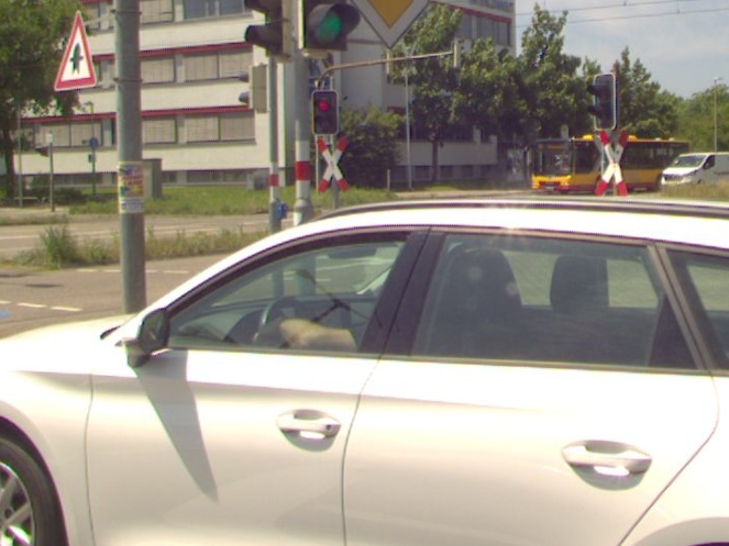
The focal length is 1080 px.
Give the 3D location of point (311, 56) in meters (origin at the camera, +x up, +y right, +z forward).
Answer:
(1.63, -0.40, 8.37)

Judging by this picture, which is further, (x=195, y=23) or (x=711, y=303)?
(x=195, y=23)

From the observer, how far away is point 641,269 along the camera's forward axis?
2.96 m

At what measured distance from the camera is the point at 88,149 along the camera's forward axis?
6255 cm

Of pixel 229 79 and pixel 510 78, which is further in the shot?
pixel 510 78

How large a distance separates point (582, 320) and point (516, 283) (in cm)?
109

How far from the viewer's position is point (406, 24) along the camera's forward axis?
8.85 meters

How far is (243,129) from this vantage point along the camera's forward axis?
56.9 m

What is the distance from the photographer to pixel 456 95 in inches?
2162

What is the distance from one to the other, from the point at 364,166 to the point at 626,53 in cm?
2603

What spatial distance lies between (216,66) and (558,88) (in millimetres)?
20197

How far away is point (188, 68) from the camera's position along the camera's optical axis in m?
58.6

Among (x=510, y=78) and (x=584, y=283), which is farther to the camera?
(x=510, y=78)

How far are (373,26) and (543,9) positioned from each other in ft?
196

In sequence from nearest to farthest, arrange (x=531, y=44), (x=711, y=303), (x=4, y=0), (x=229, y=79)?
(x=711, y=303), (x=4, y=0), (x=229, y=79), (x=531, y=44)

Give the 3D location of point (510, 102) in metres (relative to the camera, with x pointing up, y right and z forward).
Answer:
(8.97, 8.07, 58.04)

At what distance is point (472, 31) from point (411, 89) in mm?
8613

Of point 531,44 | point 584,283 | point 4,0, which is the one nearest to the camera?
point 584,283

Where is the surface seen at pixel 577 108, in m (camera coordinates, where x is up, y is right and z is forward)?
(9.27, 12.62, 62.23)

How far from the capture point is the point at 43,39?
169 feet

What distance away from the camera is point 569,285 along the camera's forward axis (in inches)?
144

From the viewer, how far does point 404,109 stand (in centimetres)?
5950

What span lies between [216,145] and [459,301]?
55701mm
